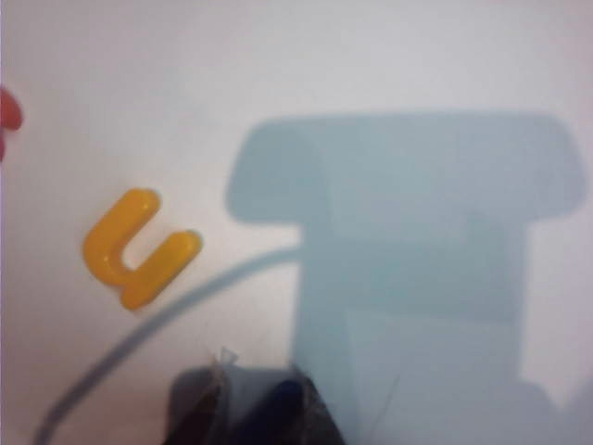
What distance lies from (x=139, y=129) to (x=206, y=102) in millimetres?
19

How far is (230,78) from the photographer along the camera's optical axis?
106mm

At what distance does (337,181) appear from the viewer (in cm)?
10.4

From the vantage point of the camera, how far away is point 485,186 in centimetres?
10.1

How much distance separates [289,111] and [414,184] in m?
0.036

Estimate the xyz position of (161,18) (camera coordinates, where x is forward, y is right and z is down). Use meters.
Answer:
(0.107, -0.035, -0.051)

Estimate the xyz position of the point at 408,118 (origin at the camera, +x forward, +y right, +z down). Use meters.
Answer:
(0.102, 0.026, -0.025)

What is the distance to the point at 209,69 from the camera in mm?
106

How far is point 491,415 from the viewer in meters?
0.102

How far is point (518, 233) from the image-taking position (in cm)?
10.1

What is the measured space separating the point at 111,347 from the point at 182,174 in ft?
0.159

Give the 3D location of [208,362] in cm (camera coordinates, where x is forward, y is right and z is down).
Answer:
(10.8, -2.4, 3.6)

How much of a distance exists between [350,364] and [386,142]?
0.056 meters

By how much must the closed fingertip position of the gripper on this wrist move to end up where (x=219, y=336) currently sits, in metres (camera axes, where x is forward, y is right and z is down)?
(0.012, -0.012, -0.008)

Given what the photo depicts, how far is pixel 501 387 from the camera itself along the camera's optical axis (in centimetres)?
10.2

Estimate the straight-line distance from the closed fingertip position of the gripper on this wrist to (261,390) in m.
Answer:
0.012

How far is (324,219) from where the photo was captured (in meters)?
0.104

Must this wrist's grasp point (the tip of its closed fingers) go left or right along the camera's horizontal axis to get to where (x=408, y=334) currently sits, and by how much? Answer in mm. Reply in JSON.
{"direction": "right", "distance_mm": 35}

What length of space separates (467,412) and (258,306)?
0.057 meters

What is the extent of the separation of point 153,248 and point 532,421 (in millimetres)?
102

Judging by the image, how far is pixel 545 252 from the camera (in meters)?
0.100
